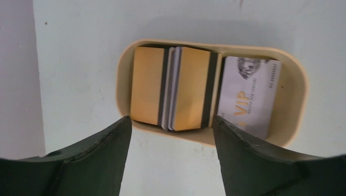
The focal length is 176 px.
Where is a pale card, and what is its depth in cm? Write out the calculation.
Pixel: (248, 96)
Edges: (220, 90), (274, 100)
Size in pixels = √((274 - 220)² + (100 - 90)²) = 55 px
Real size ≈ 5.5 cm
Depth = focal length × real size / size in pixels = 176 × 5.5 / 55 = 17.6 cm
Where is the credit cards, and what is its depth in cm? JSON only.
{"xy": [173, 86], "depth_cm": 18.3}
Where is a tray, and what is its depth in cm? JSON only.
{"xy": [122, 81], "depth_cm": 20.6}
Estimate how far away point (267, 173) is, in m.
0.064
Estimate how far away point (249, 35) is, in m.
0.192
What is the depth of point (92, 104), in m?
0.270
